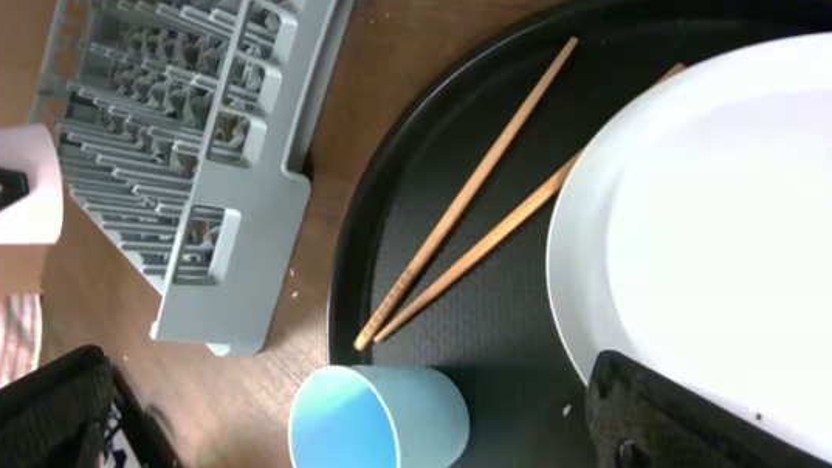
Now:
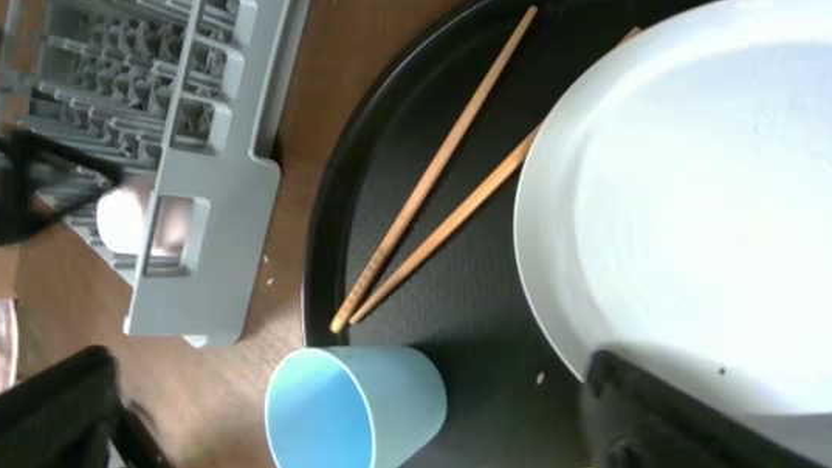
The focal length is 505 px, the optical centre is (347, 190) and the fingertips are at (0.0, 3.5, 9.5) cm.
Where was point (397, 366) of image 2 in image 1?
[422, 388]
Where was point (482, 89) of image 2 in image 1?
[519, 116]
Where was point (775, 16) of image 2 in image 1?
[827, 60]
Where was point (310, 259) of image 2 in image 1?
[337, 278]
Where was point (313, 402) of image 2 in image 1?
[338, 418]
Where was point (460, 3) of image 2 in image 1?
[501, 31]
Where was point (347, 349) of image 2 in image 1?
[373, 368]
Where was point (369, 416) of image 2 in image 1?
[394, 436]
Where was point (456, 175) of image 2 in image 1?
[489, 200]
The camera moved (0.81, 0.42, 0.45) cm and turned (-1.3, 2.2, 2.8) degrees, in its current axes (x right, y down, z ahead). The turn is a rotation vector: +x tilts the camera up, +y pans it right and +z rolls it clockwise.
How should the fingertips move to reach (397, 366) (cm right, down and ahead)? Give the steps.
Same point in image 1: (422, 388)
Lens distortion: small
With the camera's turn undone = (422, 388) rotated by (1.3, -2.2, -2.8) degrees = (411, 371)
Parallax in x = 411 - 397 = 14 px
Pixels from centre = 411 - 347 = 64 px
Depth = (focal length × move right - pixels from centre × move ahead) / parallax = (505 × 0.81 - 64 × 0.45) / 14 = (409.05 - 28.8) / 14 = 380.25 / 14 = 27.2 cm
Right of the camera = (x - centre x) × depth / focal length = (397 - 347) × 27.2 / 505 = 2.7 cm
Down from the camera = (y - centre y) × depth / focal length = (366 - 190) × 27.2 / 505 = 9.5 cm
Offset = (right, down, depth) - fingertips = (2.7, 9.5, 27.2) - (0.0, 3.5, 9.5) = (2.7, 6.0, 17.7) cm
Between the fingers? no
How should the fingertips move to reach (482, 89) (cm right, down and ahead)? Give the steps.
Same point in image 1: (519, 116)
Lens distortion: small
With the camera's turn undone = (519, 116) rotated by (1.3, -2.2, -2.8) degrees = (494, 97)
Parallax in x = 494 - 482 = 12 px
Pixels from centre = 494 - 347 = 147 px
Depth = (focal length × move right - pixels from centre × move ahead) / parallax = (505 × 0.81 - 147 × 0.45) / 12 = (409.05 - 66.15) / 12 = 342.9 / 12 = 28.6 cm
Right of the camera = (x - centre x) × depth / focal length = (482 - 347) × 28.6 / 505 = 7.6 cm
Down from the camera = (y - centre y) × depth / focal length = (89 - 190) × 28.6 / 505 = -5.7 cm
Offset = (right, down, depth) - fingertips = (7.6, -5.7, 28.6) - (0.0, 3.5, 9.5) = (7.6, -9.2, 19.1) cm
Between the fingers? no
